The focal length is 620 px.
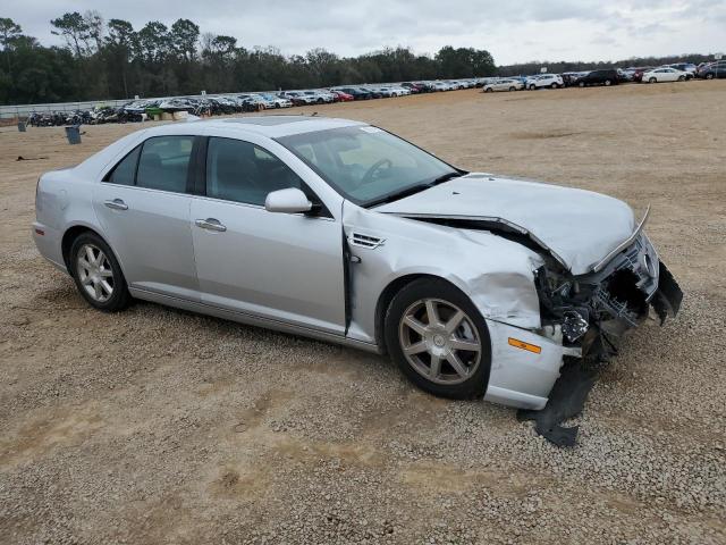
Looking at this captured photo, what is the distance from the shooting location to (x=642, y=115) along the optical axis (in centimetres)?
2277

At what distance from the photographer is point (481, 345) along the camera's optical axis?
329 centimetres

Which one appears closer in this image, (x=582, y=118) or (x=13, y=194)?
(x=13, y=194)

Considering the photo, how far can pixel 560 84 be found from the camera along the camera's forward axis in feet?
192

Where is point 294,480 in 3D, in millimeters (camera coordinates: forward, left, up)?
(3006, 332, -1006)

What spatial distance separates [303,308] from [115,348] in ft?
5.40

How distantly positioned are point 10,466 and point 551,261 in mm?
3094

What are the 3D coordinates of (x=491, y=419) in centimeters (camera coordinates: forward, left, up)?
(338, -70, -80)

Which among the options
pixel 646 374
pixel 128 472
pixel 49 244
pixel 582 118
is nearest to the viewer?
pixel 128 472

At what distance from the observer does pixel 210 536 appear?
268cm

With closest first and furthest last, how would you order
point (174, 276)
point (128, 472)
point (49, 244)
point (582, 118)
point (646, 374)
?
point (128, 472) → point (646, 374) → point (174, 276) → point (49, 244) → point (582, 118)

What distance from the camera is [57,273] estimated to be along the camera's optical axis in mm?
6633

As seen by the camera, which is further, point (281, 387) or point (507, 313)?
point (281, 387)

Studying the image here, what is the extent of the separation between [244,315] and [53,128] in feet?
166

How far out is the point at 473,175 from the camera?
488 cm

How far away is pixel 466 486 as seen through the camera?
2.88 meters

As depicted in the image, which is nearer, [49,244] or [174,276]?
[174,276]

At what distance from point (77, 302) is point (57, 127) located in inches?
1980

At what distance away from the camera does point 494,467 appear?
3.01 metres

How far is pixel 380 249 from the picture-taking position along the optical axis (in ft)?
11.8

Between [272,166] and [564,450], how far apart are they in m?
2.48

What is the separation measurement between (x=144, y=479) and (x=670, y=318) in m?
3.71

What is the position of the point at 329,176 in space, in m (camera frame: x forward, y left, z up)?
(4.02, 0.22, 0.62)
